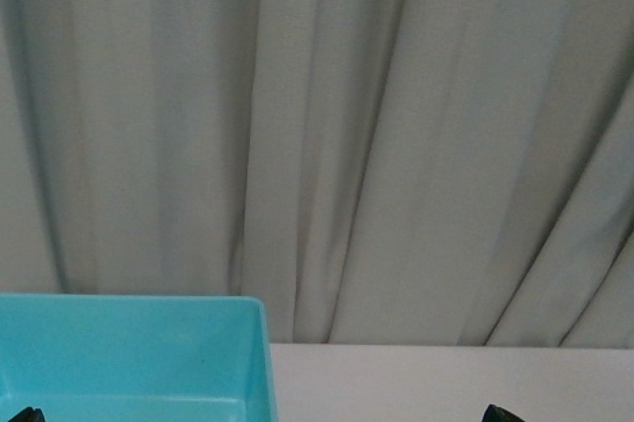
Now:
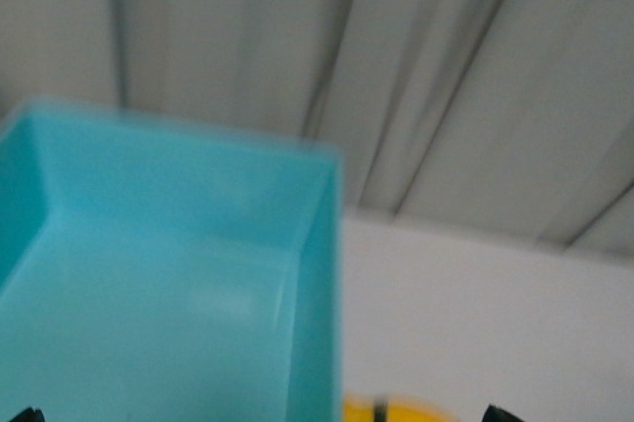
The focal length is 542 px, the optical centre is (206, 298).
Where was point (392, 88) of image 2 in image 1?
[296, 236]
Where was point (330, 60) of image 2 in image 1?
[238, 220]
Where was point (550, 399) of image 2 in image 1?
out of view
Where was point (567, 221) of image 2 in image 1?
[478, 322]
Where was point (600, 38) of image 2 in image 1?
[451, 176]
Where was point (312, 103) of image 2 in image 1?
[231, 257]
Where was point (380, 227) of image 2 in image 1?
[316, 355]
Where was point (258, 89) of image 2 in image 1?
[181, 253]
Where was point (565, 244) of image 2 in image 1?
[482, 344]
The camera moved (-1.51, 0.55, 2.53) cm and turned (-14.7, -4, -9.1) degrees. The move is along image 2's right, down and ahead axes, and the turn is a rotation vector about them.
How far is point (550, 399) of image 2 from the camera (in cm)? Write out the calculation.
Match in image 1: out of view, so can't triangulate
Depth ≈ 39.1 cm
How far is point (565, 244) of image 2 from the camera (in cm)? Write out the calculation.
Match in image 1: (482, 344)
Lens distortion: small
With the camera's turn undone = (482, 344) rotated by (14.7, 4, 9.1) degrees = (532, 252)
Shift in x = 532 - 565 = -33 px
Pixels from centre = 532 - 206 = 326 px
Depth = (focal length × move right - pixels from centre × move ahead) / shift = (542 × (-1.51) - 326 × 2.53) / (-33) = (-818.42 - 824.78) / (-33) = -1643.2 / (-33) = 49.8 cm
